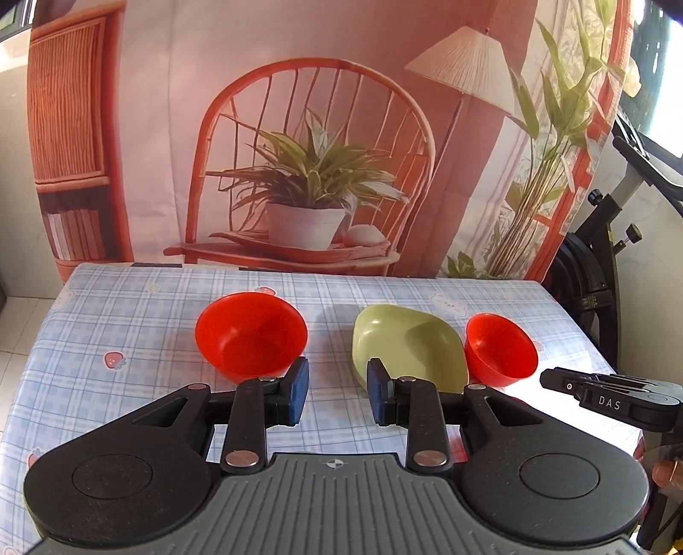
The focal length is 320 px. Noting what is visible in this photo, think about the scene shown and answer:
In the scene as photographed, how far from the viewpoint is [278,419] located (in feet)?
0.312

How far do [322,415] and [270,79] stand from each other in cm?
44.2

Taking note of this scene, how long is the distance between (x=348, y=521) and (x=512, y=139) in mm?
673

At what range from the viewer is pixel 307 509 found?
46mm

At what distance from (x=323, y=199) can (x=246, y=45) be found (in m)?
0.289

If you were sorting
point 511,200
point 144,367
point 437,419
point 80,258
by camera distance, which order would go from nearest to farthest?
1. point 437,419
2. point 144,367
3. point 80,258
4. point 511,200

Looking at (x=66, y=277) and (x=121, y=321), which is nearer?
(x=121, y=321)

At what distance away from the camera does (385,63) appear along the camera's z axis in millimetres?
390

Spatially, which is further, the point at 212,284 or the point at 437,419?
the point at 212,284

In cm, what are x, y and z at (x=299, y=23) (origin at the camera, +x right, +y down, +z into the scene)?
(-5.0, -36.9, 32.9)

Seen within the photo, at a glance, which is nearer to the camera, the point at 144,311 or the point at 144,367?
the point at 144,367

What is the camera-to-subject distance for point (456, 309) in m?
0.500

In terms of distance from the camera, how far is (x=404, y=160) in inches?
20.21

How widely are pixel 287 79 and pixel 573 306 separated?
938 millimetres

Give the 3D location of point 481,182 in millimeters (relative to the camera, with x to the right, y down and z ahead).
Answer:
(297, -215, 576)

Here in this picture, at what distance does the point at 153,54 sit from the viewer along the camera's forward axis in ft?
0.998

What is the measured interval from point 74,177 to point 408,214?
621 millimetres

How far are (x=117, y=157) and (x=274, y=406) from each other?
19.79 inches

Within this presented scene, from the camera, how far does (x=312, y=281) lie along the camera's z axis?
1.606 feet

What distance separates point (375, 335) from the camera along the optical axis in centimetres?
40.7

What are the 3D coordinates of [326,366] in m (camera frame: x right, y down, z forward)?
(-0.011, 0.090, 0.366)

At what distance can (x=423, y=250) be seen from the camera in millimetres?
677

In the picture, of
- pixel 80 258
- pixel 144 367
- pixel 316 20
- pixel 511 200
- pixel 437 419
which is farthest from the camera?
pixel 511 200
